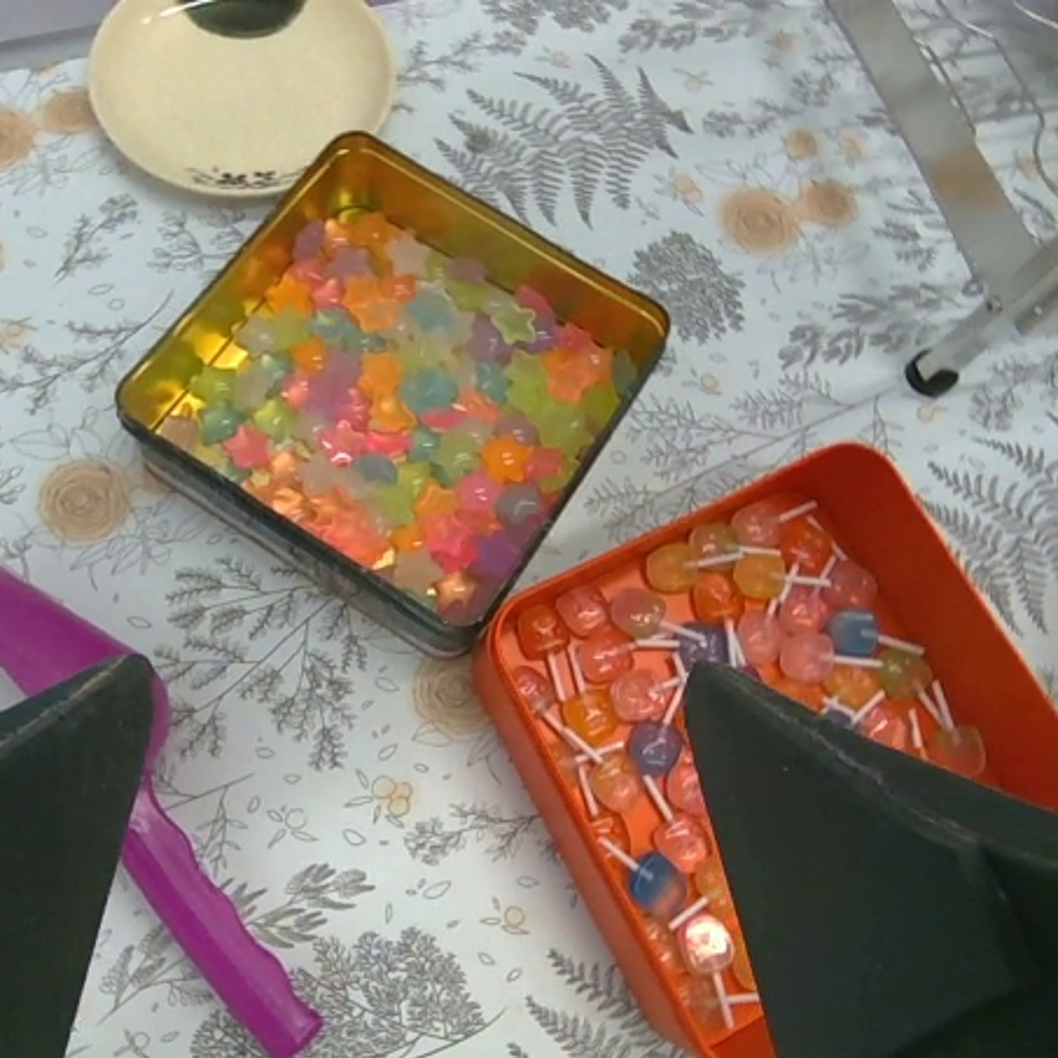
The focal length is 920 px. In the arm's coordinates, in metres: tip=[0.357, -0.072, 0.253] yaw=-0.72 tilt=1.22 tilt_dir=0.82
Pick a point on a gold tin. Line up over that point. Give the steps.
Gold tin: at (358, 173)
Where the gripper would land: (374, 806)
Error right in the image ≈ -0.014 m
Error up in the image ≈ 0.279 m
Image right, in the arm's axes = (cos(yaw), sin(yaw)) = (cos(-0.72), sin(-0.72)) = (0.752, -0.659)
Image up, in the arm's axes = (-sin(yaw), cos(yaw)) = (0.659, 0.752)
Move = error right × image right + error up × image up = -0.014 × (0.752, -0.659) + 0.279 × (0.659, 0.752) = (0.173, 0.219) m
New position = tip + move = (0.357, -0.072) + (0.173, 0.219) = (0.530, 0.147) m
Length of the move = √(0.173² + 0.219²) = 0.279 m
Already lined up (within 0.02 m)? 0.279 ≥ 0.02, so no
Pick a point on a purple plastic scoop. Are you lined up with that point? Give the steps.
Purple plastic scoop: at (36, 636)
Where the gripper would land: (374, 806)
Error right in the image ≈ -0.123 m
Error up in the image ≈ 0.053 m
Image right, in the arm's axes = (cos(yaw), sin(yaw)) = (cos(-0.72), sin(-0.72)) = (0.752, -0.659)
Image up, in the arm's axes = (-sin(yaw), cos(yaw)) = (0.659, 0.752)
Move = error right × image right + error up × image up = -0.123 × (0.752, -0.659) + 0.053 × (0.659, 0.752) = (-0.058, 0.121) m
New position = tip + move = (0.357, -0.072) + (-0.058, 0.121) = (0.299, 0.049) m
Length of the move = √((-0.058)² + 0.121²) = 0.134 m
Lined up (within 0.02 m)? 0.134 ≥ 0.02, so no
